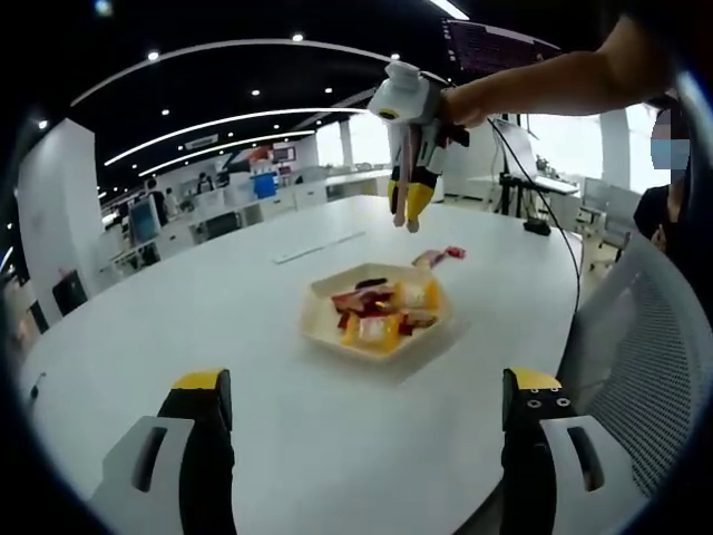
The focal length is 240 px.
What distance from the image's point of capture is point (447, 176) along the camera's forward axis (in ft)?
14.763

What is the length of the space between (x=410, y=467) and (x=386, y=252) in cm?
45.0

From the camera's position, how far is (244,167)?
4780mm

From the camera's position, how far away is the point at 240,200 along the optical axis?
2213mm

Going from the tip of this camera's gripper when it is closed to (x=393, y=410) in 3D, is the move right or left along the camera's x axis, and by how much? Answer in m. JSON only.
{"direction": "right", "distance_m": 0.029}

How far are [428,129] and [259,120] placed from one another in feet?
21.360

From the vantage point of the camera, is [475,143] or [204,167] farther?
[204,167]

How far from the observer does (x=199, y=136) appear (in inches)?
163.43

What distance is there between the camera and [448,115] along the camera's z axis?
0.784 feet

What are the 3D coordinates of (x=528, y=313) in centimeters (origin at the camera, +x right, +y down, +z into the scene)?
(23.9, 6.2, 28.0)

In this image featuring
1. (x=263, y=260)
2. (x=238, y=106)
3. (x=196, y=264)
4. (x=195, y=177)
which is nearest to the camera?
(x=263, y=260)

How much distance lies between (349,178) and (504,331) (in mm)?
3441

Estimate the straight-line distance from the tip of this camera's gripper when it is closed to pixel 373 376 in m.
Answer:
0.126

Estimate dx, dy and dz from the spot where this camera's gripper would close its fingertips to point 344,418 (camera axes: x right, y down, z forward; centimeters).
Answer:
(-1.6, 8.7, 6.4)

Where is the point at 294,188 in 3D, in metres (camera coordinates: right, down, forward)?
(-0.802, -0.936, 2.490)

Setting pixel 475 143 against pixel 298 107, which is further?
pixel 298 107

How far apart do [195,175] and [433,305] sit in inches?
279.16

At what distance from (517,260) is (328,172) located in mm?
4096

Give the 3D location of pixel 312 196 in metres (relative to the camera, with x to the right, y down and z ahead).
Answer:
(-0.620, -0.876, 2.636)

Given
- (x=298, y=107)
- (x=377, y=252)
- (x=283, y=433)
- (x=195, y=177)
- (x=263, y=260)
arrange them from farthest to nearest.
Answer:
(x=195, y=177), (x=298, y=107), (x=263, y=260), (x=377, y=252), (x=283, y=433)

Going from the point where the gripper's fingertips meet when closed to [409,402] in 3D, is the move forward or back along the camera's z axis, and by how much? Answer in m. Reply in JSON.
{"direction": "forward", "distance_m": 0.074}

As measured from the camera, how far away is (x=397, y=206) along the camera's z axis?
314 millimetres

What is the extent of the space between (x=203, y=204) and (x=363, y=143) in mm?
4436

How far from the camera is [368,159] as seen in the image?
533.0 cm

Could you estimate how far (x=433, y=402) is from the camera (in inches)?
7.62

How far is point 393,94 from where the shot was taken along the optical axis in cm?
22.1
